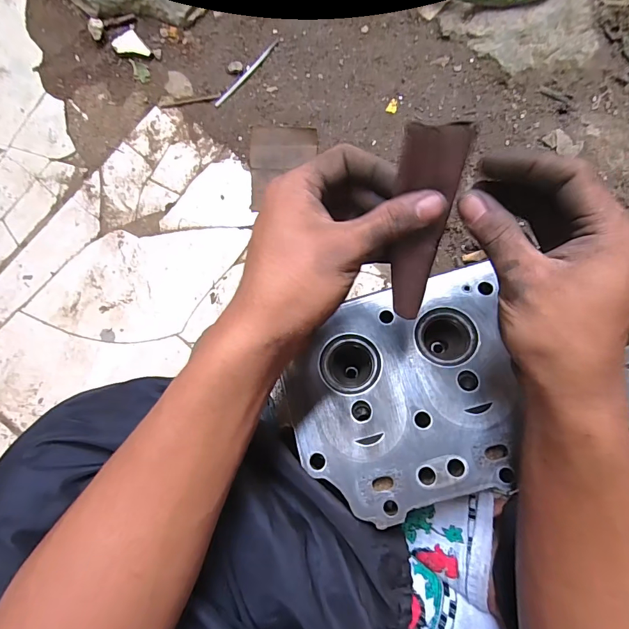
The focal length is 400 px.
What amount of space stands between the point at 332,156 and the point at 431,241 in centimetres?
7.7

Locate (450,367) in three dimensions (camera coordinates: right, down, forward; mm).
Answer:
(110, 43, 321)

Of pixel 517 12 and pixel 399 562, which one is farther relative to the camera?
pixel 517 12

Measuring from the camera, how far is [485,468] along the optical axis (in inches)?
11.54

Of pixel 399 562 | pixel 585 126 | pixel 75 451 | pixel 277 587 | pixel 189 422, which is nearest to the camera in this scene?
pixel 189 422

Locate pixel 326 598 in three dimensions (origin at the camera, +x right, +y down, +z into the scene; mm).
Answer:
(9, 213, 299)

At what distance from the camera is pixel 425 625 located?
33.4cm

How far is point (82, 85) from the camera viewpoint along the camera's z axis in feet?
1.516

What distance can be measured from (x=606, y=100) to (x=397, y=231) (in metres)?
0.424

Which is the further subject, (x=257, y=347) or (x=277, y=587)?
(x=277, y=587)

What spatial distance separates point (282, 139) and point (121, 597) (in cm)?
43.2

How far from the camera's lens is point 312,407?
32.2 centimetres

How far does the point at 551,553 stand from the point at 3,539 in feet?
1.064

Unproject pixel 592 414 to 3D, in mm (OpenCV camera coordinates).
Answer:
(142, 51, 203)

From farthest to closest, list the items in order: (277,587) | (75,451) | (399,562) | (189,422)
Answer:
(399,562), (277,587), (75,451), (189,422)

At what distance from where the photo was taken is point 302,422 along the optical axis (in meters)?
0.319

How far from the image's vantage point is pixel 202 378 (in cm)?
20.5

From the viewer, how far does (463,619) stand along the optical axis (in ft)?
1.128

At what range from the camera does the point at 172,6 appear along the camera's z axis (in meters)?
0.449

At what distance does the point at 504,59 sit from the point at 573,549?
1.574ft

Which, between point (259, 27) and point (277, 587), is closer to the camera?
point (277, 587)

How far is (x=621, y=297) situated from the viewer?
196mm

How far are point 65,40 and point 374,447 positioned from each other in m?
0.551
